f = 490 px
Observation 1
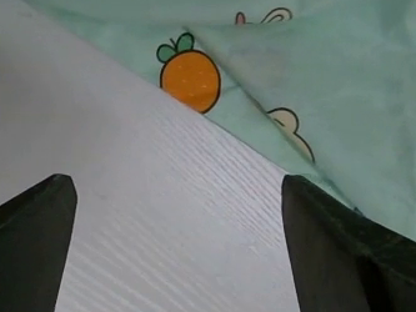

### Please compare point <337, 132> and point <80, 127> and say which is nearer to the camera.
Weighing point <337, 132> against point <80, 127> for camera distance, the nearer is point <80, 127>.

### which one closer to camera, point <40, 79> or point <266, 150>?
Between point <40, 79> and point <266, 150>, the one closer to the camera is point <40, 79>.

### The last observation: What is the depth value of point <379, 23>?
The estimated depth of point <379, 23> from the camera is 269 millimetres.

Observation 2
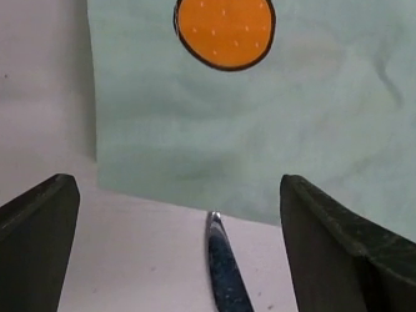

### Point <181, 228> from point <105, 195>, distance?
The distance separating point <181, 228> and point <105, 195> is roughly 37 millimetres.

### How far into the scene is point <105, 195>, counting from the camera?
The camera is separated from point <105, 195> by 197 millimetres.

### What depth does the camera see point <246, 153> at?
From where the picture was taken, point <246, 153> is about 203 millimetres away.

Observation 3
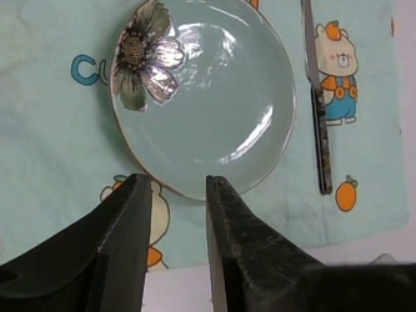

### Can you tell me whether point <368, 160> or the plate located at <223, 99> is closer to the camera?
Of point <368, 160> and the plate located at <223, 99>, nearest the camera position is the plate located at <223, 99>.

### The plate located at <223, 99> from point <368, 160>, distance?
As the crow flies, the plate located at <223, 99> to point <368, 160> is 214 millimetres.

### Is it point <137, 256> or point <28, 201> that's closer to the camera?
From the camera's viewpoint, the closer of point <137, 256> and point <28, 201> is point <137, 256>.

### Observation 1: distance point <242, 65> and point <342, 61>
Going straight from point <242, 65> to point <342, 61> covers 63 millimetres.

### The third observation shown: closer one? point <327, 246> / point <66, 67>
Depth-wise, of point <327, 246> and point <66, 67>, the nearer is point <66, 67>.

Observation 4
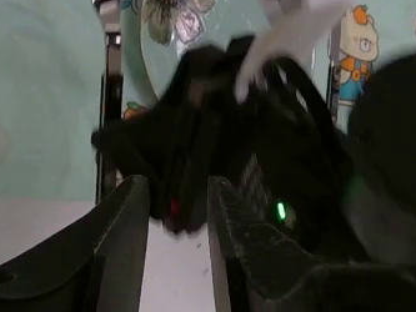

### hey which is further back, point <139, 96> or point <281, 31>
When point <139, 96> and point <281, 31> are compared by camera distance, the farther is point <139, 96>.

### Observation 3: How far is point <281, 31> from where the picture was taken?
Point <281, 31> is at a depth of 514 millimetres.

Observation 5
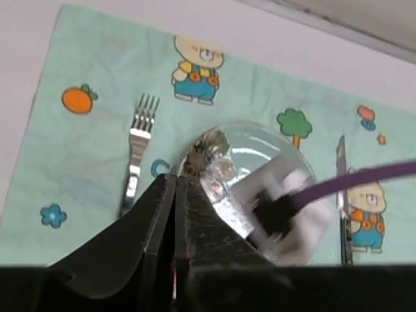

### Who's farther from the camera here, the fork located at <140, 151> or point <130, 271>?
When the fork located at <140, 151> and point <130, 271> are compared by camera distance, the farther is the fork located at <140, 151>.

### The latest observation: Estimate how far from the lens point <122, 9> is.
Judging by eye, point <122, 9> is 619 millimetres from the camera.

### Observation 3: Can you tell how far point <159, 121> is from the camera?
The distance from the camera to point <159, 121> is 434 millimetres.

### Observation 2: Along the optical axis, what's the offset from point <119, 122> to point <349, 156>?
Relative to the camera, point <349, 156> is deeper than point <119, 122> by 30 millimetres.

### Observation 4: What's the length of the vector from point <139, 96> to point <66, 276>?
distance from point <139, 96> to point <66, 276> is roughly 355 millimetres

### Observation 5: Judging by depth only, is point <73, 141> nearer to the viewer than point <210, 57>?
yep

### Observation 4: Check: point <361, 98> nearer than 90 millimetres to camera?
nope

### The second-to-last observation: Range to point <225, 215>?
The scene depth at point <225, 215> is 107 millimetres.

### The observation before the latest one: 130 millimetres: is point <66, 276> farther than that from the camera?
nope

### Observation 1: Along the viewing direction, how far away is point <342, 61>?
The distance from the camera to point <342, 61> is 280 millimetres.

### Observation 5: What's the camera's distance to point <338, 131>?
The z-distance from the camera to point <338, 131> is 698 millimetres.

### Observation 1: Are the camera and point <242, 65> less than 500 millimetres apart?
yep

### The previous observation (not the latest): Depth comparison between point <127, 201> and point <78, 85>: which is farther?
Given point <127, 201> and point <78, 85>, the farther one from the lens is point <78, 85>.

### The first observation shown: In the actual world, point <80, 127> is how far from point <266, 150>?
A straight line from point <80, 127> to point <266, 150> would be 102 millimetres long.

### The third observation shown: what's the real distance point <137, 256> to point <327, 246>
Between point <137, 256> and point <327, 246>, the distance is 444 millimetres.

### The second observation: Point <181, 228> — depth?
Judging by eye, point <181, 228> is 211 millimetres from the camera.

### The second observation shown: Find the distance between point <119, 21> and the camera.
The camera is separated from point <119, 21> by 169 millimetres.

